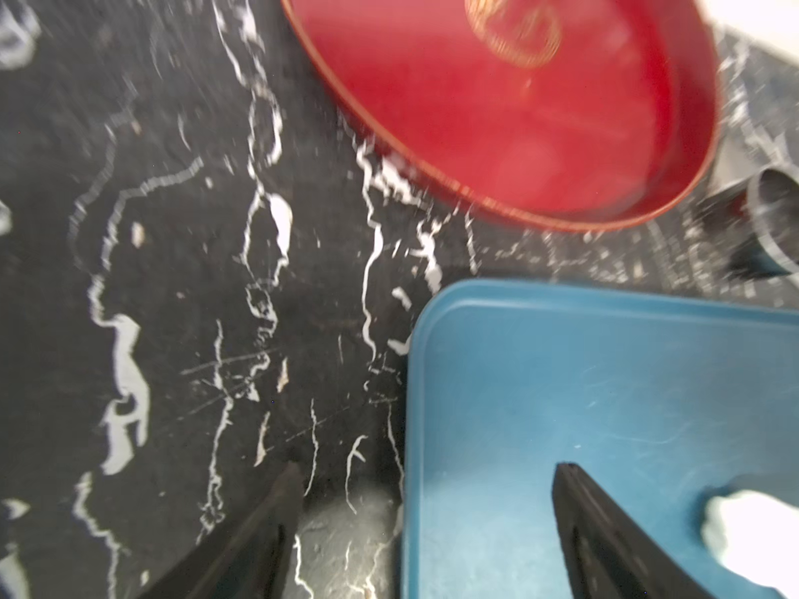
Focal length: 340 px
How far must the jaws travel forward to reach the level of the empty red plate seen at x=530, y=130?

I'd say 16.5 cm.

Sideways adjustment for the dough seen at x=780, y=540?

Roughly 17.7 cm to the right.

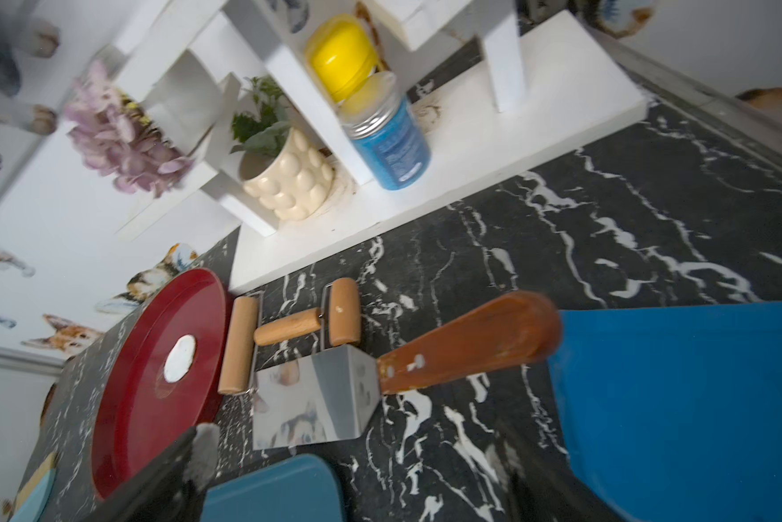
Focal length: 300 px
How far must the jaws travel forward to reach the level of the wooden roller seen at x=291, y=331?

I'd say 18.9 cm.

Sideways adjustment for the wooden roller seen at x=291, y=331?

Roughly 6.7 cm to the left.

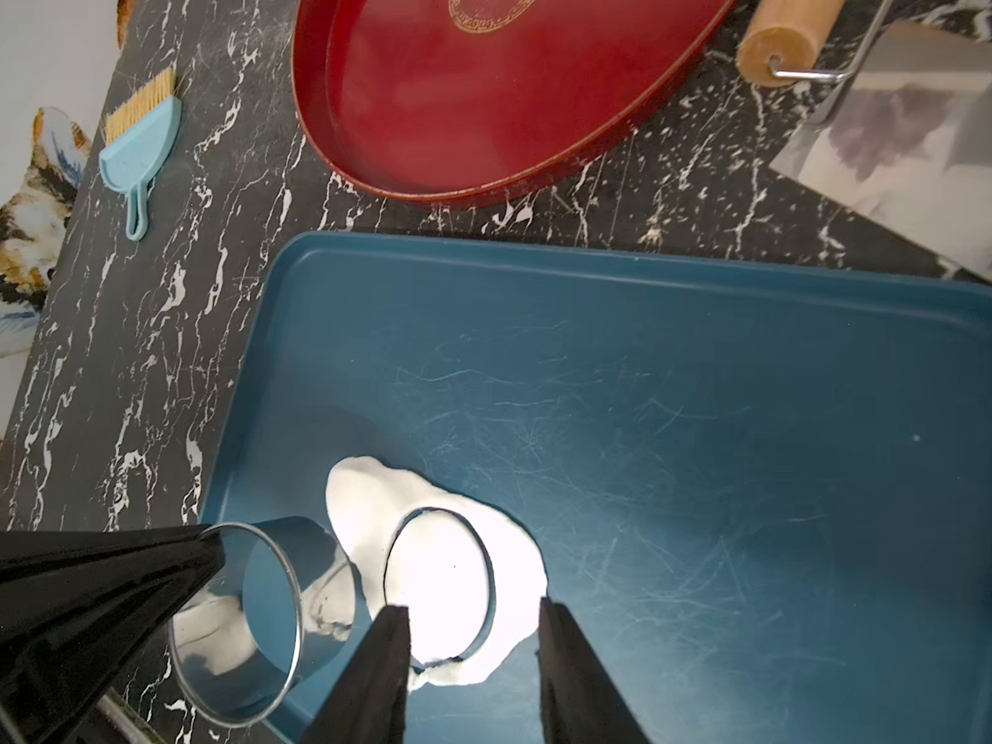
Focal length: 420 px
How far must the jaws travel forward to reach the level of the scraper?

I'd say 12.1 cm.

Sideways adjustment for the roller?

Roughly 12.5 cm to the right.

